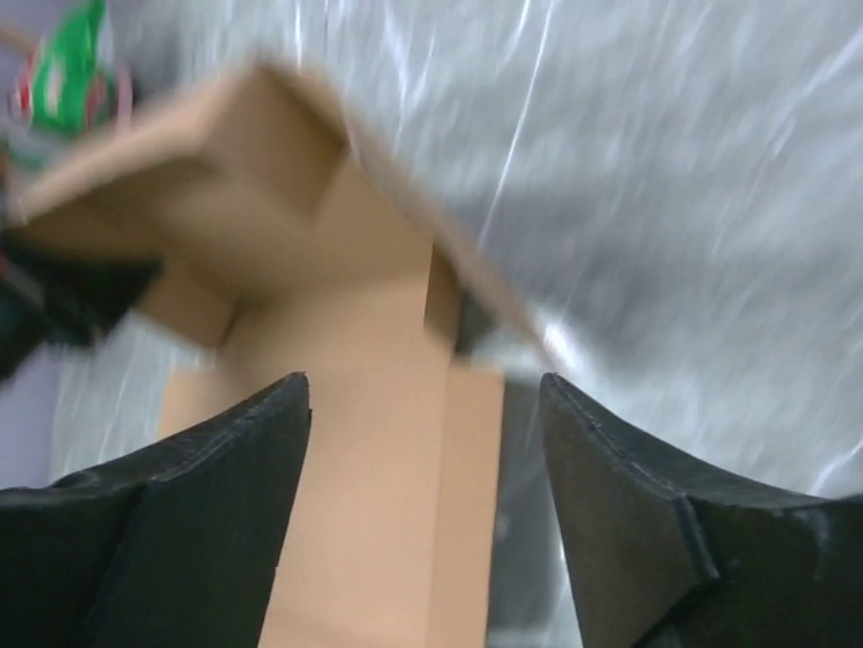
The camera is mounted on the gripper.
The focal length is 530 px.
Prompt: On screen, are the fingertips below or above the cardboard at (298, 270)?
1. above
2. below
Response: 2

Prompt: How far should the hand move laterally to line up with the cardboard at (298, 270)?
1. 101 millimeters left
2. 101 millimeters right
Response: 1

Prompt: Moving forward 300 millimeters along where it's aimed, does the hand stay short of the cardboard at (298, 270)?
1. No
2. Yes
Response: 1

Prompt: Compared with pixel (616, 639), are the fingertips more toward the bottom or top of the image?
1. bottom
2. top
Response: 2

